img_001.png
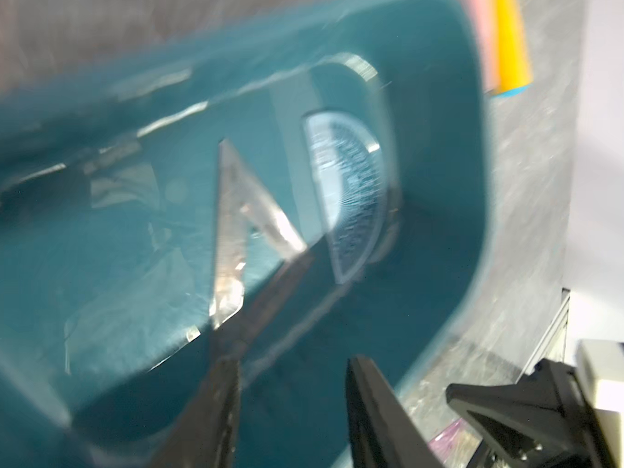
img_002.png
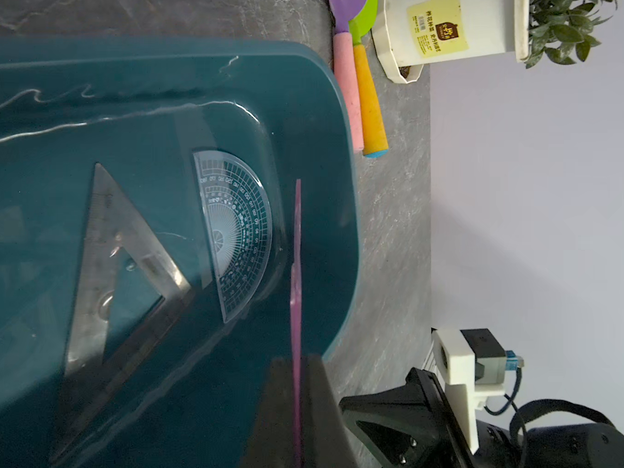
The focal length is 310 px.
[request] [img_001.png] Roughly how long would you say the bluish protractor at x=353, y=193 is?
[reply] approx. 10.0 cm
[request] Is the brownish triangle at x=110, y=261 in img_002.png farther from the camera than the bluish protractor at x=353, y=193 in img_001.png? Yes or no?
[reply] no
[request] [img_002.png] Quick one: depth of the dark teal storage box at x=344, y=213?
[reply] approx. 20.5 cm
